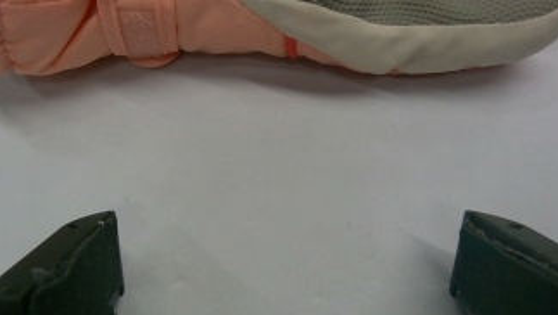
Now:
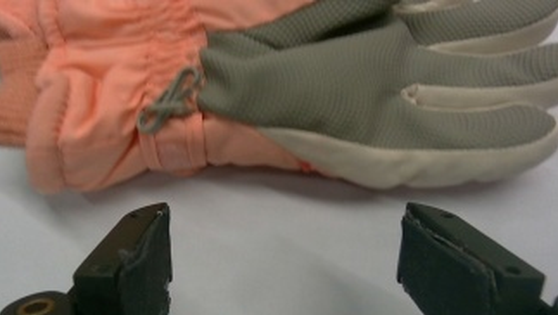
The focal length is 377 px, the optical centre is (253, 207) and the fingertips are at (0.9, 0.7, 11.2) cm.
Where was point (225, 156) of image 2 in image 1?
[200, 35]
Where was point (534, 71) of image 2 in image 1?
out of view
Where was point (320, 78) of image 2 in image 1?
out of view
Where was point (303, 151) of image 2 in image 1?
[289, 23]
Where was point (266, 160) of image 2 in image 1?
[248, 40]
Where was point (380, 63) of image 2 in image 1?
out of view
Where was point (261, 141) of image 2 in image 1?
[241, 10]
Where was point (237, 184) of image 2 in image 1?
[216, 76]
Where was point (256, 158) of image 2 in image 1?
[236, 37]
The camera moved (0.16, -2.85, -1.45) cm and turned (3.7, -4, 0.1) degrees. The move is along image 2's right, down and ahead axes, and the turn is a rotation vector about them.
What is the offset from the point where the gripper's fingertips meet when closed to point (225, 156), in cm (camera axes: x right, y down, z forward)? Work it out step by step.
In image 1: (200, 35)
Lens distortion: small
Corrected for the turn = (200, 35) rotated by (-3.7, 4, -0.1) degrees = (227, 65)
Shift in y = 65 - 156 = -91 px
Pixels from centre = 65 - 207 = -142 px
Depth = (focal length × move down - pixels from centre × move ahead) / shift = (377 × (-2.85) - (-142) × (-1.45)) / (-91) = (-1074.45 - 205.9) / (-91) = -1280.35 / (-91) = 14.1 cm
Right of the camera = (x - centre x) × depth / focal length = (225 - 253) × 14.1 / 377 = -1.0 cm
Down from the camera = (y - centre y) × depth / focal length = (156 - 207) × 14.1 / 377 = -1.9 cm
From the fingertips = (right, down, depth) - fingertips = (-1.0, -1.9, 14.1) - (0.9, 0.7, 11.2) = (-1.9, -2.6, 2.9) cm
Between the fingers? no
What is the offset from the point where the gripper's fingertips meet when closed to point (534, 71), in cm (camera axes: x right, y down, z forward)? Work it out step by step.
In image 1: out of view, so can't triangulate
Depth by eye ≈ 13.6 cm
Right of the camera ≈ 10.3 cm
Down from the camera ≈ -4.9 cm
From the fingertips = (right, down, depth) - fingertips = (10.3, -4.9, 13.6) - (0.9, 0.7, 11.2) = (9.4, -5.6, 2.4) cm
Between the fingers? no
